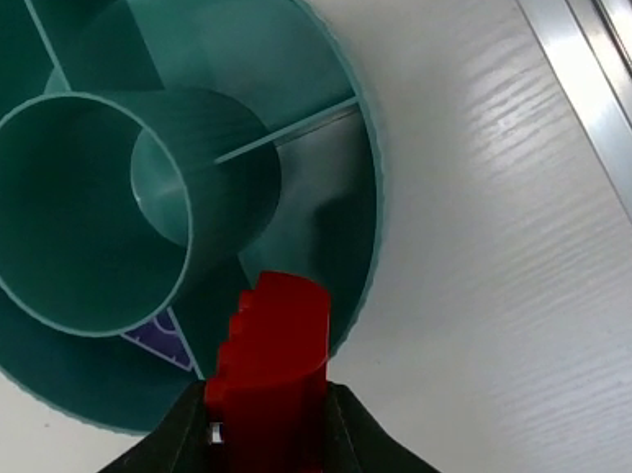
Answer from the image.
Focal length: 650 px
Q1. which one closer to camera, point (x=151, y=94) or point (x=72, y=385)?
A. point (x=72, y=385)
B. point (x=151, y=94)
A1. B

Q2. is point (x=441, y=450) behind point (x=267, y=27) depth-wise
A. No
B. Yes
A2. B

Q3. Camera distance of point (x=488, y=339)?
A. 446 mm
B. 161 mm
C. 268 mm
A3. C

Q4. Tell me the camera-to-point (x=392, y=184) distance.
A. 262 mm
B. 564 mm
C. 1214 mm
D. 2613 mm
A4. A

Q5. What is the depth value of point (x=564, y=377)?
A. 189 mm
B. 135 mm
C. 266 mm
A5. C

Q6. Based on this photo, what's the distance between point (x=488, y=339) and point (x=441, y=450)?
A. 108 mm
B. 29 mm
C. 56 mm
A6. C

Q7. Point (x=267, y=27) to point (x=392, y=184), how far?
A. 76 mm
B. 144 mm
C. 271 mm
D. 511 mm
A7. A

